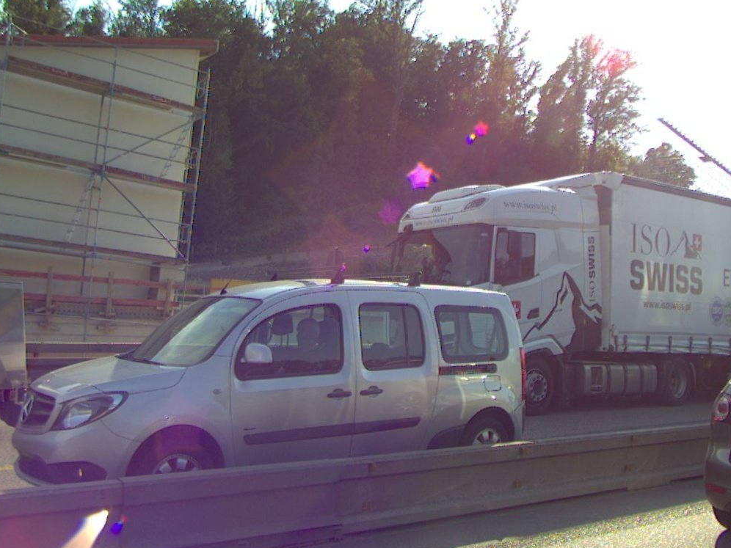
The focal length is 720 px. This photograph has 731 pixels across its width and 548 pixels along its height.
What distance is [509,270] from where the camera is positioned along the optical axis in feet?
37.3

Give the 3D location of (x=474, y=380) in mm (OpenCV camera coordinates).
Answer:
(972, 931, 6645)

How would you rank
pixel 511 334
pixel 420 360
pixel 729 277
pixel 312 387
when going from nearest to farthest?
pixel 312 387 → pixel 420 360 → pixel 511 334 → pixel 729 277

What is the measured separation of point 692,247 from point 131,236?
1345cm

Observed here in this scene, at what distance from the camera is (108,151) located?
1887 centimetres

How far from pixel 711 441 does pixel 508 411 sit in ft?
7.60

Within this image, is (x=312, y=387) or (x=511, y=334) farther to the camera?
(x=511, y=334)

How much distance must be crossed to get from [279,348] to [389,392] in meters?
1.17

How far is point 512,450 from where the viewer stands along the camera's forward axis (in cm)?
594

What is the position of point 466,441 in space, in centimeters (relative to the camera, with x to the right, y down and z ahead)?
(78, 128, 573)

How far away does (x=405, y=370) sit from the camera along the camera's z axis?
617 cm

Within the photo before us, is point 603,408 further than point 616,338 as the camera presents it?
No

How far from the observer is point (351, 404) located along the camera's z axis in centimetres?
588

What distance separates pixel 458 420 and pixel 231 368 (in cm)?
234

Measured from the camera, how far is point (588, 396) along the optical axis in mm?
14289

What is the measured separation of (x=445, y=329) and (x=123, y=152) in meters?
14.9

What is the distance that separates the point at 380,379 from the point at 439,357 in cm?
68

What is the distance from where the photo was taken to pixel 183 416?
16.1ft

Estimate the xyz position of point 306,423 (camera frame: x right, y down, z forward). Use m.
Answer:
(-0.48, 1.15, 5.69)

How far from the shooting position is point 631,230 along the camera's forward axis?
13.6m

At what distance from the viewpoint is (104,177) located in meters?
18.8

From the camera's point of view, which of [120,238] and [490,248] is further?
[120,238]

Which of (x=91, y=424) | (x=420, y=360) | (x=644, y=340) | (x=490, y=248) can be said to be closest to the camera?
(x=91, y=424)
